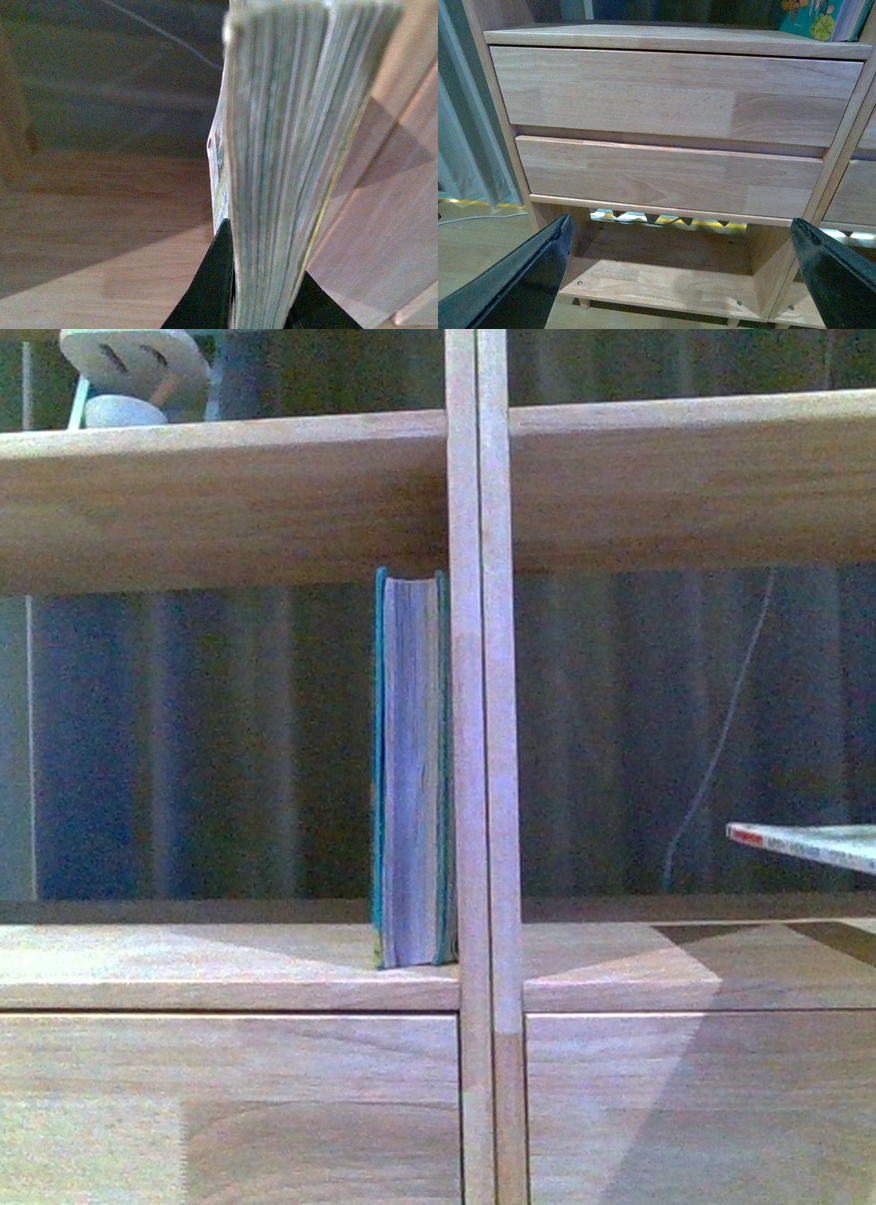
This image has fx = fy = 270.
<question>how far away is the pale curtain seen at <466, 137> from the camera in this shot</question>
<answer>~103.2 cm</answer>
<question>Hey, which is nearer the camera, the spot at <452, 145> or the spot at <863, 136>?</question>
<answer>the spot at <863, 136></answer>
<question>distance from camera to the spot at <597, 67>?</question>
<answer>~41.1 cm</answer>
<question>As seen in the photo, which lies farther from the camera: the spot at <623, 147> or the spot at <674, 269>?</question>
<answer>the spot at <674, 269></answer>
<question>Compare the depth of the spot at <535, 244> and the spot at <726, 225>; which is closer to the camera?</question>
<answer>the spot at <535, 244></answer>
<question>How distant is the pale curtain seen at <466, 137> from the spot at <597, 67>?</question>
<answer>~89.2 cm</answer>
